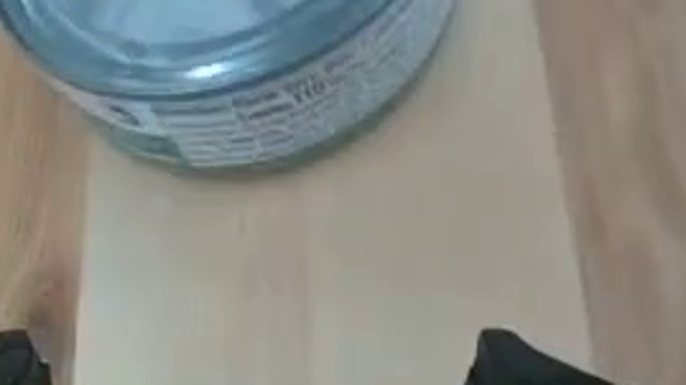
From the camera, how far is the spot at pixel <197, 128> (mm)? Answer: approx. 147 millimetres
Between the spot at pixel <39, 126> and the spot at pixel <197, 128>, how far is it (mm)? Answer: approx. 52 millimetres
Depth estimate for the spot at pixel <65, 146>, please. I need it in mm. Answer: approx. 175 millimetres
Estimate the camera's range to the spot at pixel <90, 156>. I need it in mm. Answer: approx. 173 millimetres
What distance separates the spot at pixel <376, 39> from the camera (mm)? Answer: approx. 144 millimetres
